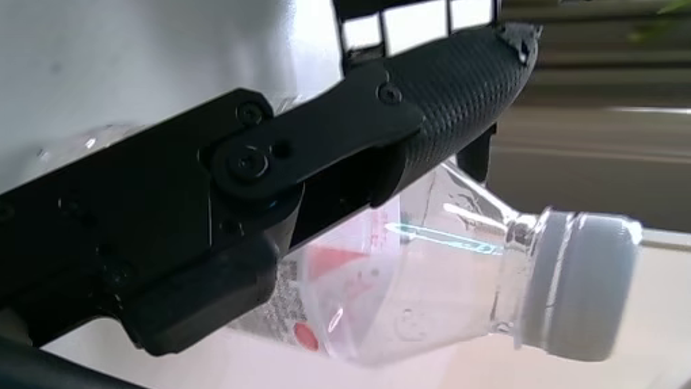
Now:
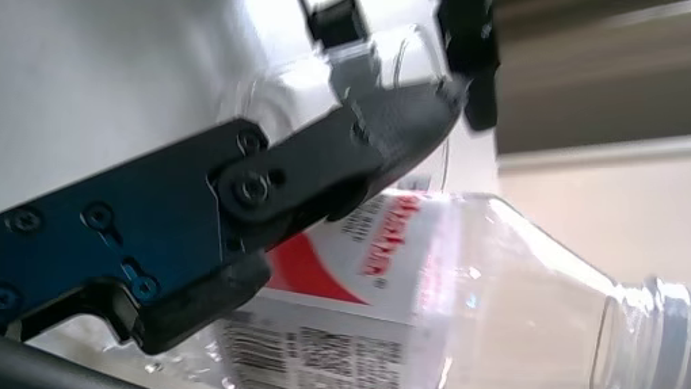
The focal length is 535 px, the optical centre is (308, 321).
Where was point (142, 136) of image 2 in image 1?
hidden
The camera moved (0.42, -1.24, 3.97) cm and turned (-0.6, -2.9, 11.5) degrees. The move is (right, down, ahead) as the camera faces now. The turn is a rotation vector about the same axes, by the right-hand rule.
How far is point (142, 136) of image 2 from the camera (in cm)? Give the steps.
Match in image 1: hidden, so can't triangulate
Estimated depth ≈ 19.2 cm
